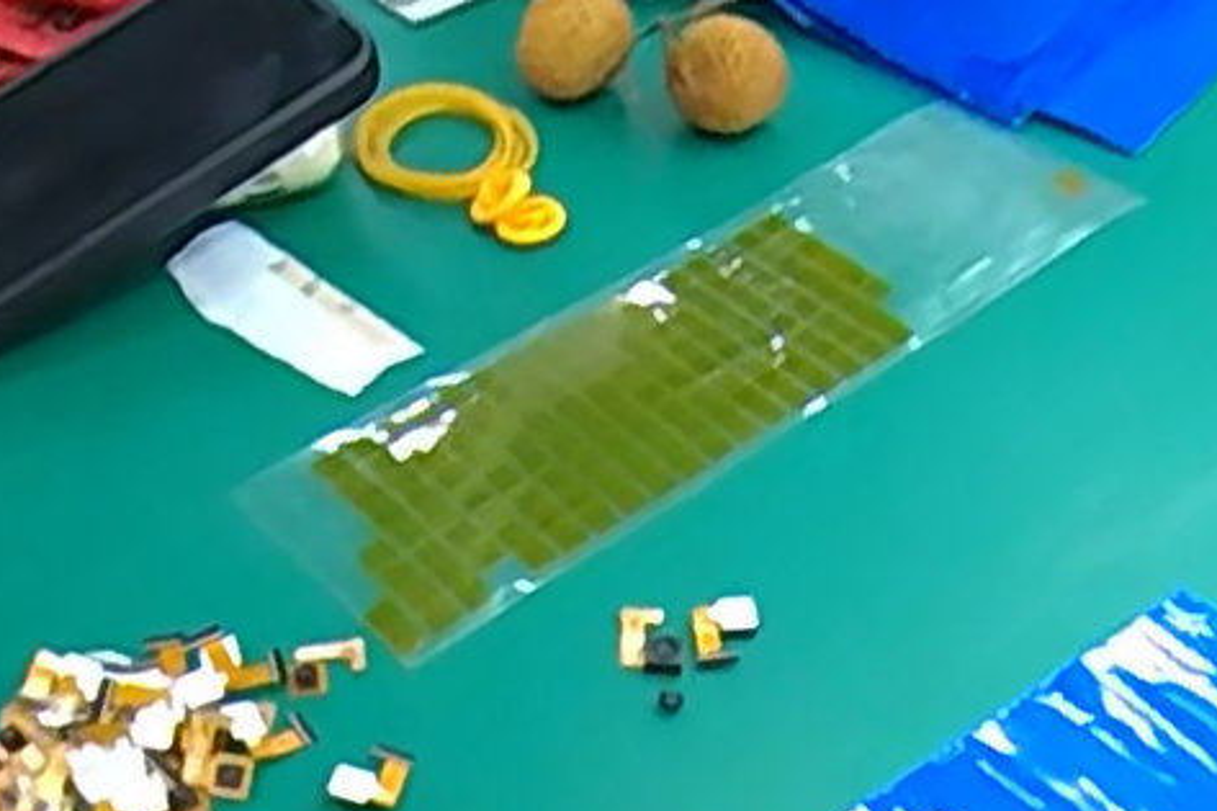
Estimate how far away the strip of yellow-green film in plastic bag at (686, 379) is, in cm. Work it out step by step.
Edges: (318, 581), (1042, 149)
Physical size ≈ 23.2 cm
Apparent size = √((1042 - 318)² + (581 - 149)²) = 843 px
Focal length ≈ 1650 px
Depth = focal length · physical size / apparent size = 1650 · 23.2 / 843 = 45.4 cm
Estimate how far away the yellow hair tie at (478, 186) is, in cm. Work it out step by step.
Edges: (357, 117), (568, 216)
Physical size ≈ 7.1 cm
Apparent size = √((568 - 357)² + (216 - 117)²) = 233 px
Depth = focal length · physical size / apparent size = 1650 · 7.1 / 233 = 50.3 cm
